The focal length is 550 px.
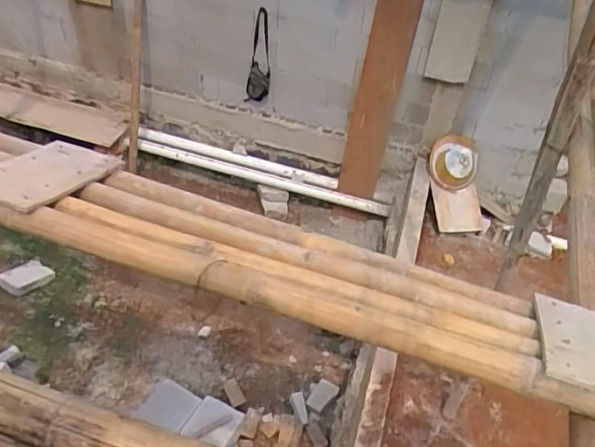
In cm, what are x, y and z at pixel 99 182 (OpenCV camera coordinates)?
(-41.8, -8.6, 119.0)

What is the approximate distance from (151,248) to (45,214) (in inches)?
8.62

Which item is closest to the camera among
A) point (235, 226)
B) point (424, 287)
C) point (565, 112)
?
point (424, 287)

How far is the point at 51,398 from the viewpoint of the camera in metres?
0.67

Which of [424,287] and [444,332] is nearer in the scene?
[444,332]

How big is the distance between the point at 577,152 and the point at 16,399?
1.55 meters

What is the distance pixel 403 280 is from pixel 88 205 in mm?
608

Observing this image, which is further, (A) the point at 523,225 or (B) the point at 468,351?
(A) the point at 523,225

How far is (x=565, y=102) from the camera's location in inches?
62.50

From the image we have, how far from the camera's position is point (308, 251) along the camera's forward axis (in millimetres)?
1024

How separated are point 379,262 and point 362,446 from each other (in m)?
1.90

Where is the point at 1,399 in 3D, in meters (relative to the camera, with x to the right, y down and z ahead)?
(-0.343, 0.204, 0.659)

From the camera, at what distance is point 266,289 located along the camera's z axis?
90.6cm

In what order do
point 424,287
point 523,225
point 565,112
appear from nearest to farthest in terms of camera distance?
point 424,287 → point 565,112 → point 523,225

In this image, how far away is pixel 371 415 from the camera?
2795 mm

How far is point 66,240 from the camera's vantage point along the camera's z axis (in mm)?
989

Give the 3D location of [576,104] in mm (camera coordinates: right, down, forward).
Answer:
(821, -349, 1587)

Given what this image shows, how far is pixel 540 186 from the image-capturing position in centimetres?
178.2

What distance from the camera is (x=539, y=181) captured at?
5.757 feet

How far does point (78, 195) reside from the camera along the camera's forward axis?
1135 mm

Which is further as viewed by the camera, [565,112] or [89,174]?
[565,112]

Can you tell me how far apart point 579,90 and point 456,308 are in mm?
1001

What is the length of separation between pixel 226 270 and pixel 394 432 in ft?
7.07
